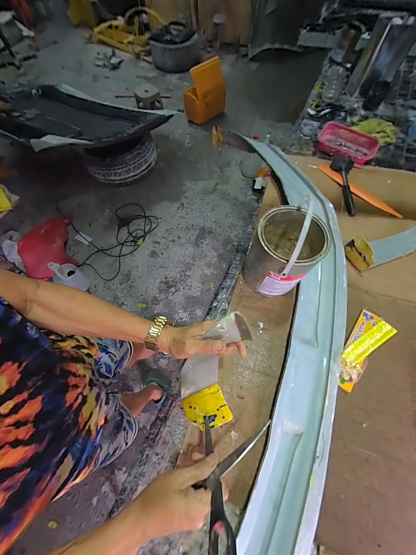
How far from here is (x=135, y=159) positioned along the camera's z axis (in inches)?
65.83

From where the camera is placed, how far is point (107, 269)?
58.77 inches

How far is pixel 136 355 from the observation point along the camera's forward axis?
0.87 metres

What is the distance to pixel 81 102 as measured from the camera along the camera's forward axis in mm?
1970

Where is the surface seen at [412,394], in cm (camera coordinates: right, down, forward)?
(48.7, 27.8, 46.2)

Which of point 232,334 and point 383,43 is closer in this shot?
point 232,334

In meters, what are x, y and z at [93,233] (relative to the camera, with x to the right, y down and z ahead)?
(-0.927, -0.356, 1.677)

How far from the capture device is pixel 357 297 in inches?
22.98

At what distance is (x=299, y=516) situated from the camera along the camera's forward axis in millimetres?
371

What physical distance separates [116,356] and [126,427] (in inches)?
8.75

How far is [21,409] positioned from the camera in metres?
0.24

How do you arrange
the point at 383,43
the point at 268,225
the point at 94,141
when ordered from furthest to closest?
the point at 94,141 > the point at 383,43 > the point at 268,225

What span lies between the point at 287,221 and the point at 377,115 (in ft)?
3.22

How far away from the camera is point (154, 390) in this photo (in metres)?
1.08

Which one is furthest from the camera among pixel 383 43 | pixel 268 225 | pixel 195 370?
pixel 383 43

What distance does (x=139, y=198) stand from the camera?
1768 millimetres

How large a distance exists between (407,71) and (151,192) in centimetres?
179.9

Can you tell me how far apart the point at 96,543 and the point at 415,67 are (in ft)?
7.07

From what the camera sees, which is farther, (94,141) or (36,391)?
(94,141)

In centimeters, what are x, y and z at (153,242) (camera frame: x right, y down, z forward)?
(-42.0, -26.6, 159.6)

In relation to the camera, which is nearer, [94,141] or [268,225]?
[268,225]

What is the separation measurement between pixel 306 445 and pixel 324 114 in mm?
1299

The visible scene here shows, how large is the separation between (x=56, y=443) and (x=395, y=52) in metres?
1.79
